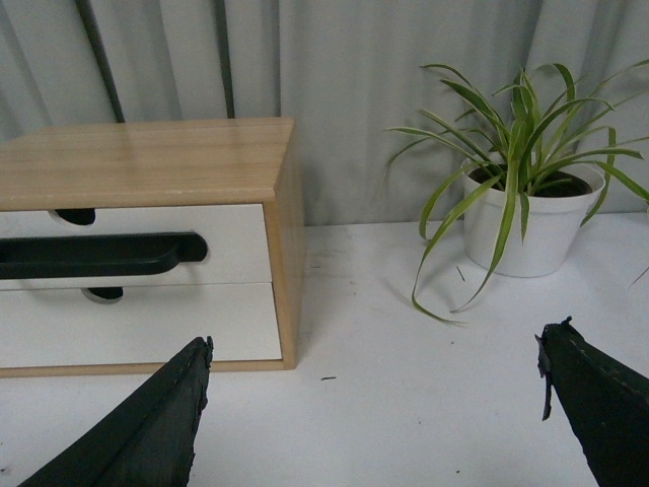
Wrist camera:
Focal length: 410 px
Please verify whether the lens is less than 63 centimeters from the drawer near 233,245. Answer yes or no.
yes

